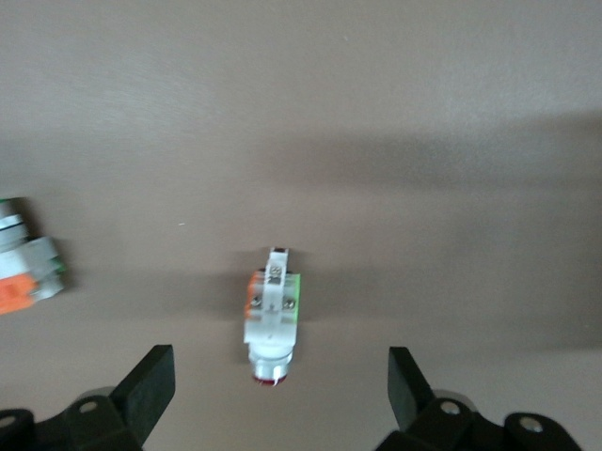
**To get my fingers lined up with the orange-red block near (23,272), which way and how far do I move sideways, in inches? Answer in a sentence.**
The lateral move that lines the hand up with the orange-red block near (23,272) is 5.8 in to the left.

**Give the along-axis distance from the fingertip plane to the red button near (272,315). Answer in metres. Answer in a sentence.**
The approach-axis offset between the TCP and the red button near (272,315) is 0.047 m.

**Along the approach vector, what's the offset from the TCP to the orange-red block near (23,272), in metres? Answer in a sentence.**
Along the gripper's pointing direction, the orange-red block near (23,272) lies ahead of the fingertips by 0.042 m.

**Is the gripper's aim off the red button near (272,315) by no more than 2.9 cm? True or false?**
True.

